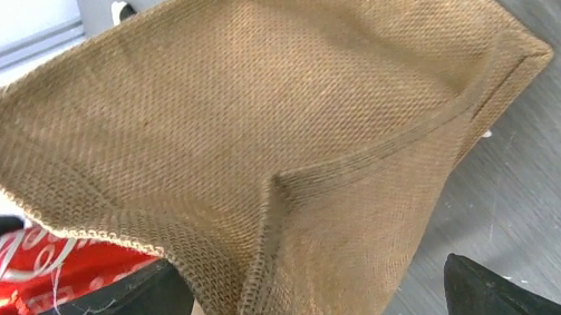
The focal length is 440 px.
The bag seen at column 263, row 134 sits 8 cm from the gripper's fingertips.
